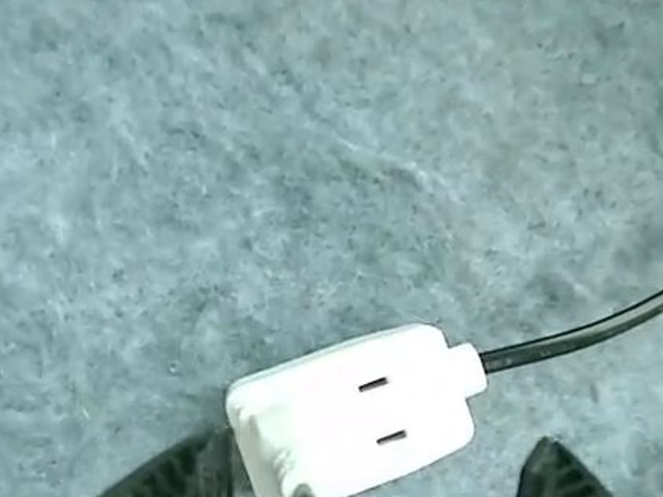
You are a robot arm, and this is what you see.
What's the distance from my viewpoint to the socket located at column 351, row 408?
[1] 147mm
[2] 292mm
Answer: 1
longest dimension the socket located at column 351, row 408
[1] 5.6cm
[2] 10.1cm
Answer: 1
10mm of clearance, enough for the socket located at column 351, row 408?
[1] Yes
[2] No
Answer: 2
